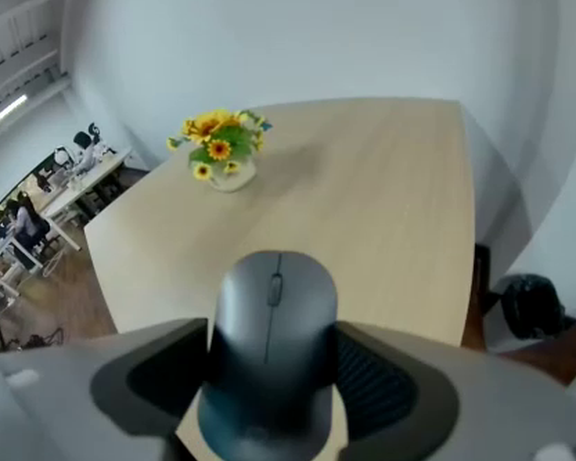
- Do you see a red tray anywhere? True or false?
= false
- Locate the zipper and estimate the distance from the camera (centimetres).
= not in view
